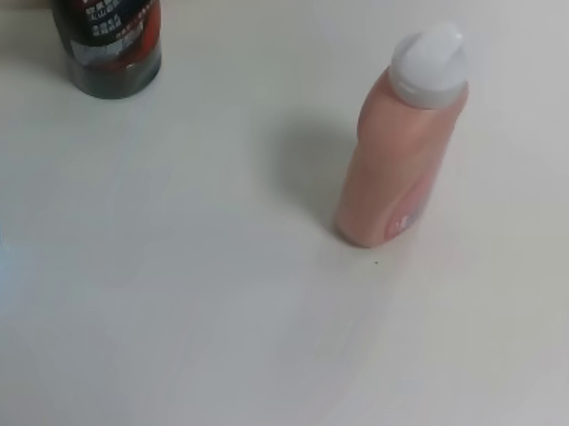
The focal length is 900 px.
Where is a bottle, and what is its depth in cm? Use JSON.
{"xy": [414, 104], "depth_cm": 33.1}
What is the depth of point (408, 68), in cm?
32.7
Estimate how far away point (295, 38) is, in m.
0.473
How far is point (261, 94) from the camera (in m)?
0.452
